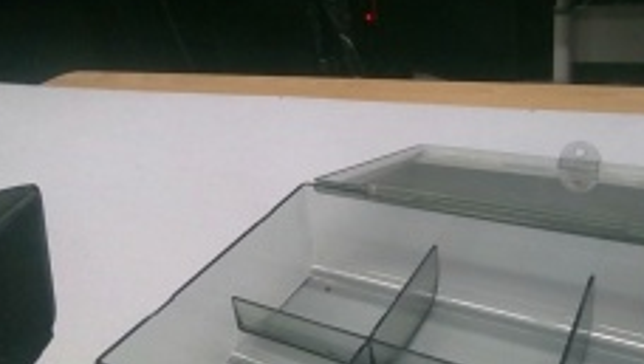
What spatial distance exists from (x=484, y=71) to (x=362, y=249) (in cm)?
185.9

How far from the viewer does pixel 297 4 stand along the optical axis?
1997 millimetres

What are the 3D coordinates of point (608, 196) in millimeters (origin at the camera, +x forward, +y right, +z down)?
(311, 140, 7)

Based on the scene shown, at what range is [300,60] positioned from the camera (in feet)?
6.800

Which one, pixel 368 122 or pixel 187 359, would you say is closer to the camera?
pixel 187 359

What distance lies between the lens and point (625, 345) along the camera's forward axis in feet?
0.743

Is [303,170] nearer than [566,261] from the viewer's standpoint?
No

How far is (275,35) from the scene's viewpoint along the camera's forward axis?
2027 millimetres

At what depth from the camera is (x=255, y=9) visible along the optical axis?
6.443 ft

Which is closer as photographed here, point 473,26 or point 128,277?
point 128,277

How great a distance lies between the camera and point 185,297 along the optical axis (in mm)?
216

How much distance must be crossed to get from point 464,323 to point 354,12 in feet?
6.971

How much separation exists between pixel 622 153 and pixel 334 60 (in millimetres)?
1855

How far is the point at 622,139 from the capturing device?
36.8 cm

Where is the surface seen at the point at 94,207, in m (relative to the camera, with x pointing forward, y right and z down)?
(0.384, -0.146, 0.016)

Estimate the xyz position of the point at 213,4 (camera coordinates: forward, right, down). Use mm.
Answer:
(1919, -349, -566)

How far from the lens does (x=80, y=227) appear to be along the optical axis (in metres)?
0.364

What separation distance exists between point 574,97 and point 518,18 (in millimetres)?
1524

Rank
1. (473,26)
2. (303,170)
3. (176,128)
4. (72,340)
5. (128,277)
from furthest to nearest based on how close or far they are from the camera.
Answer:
(473,26) → (176,128) → (303,170) → (128,277) → (72,340)

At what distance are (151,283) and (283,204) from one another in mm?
88

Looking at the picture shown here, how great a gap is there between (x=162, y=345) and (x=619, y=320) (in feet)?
0.537

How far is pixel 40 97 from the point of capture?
0.637 meters

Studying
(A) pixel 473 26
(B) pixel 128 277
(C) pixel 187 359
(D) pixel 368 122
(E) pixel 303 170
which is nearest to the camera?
(C) pixel 187 359
